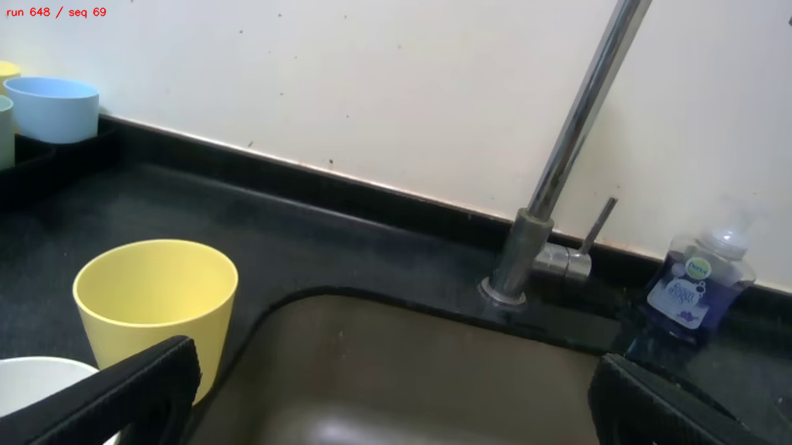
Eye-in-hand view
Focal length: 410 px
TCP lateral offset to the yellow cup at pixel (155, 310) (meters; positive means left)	0.161
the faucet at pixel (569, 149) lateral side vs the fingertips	right
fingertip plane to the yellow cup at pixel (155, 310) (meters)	0.132
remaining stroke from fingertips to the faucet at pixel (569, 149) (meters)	0.276
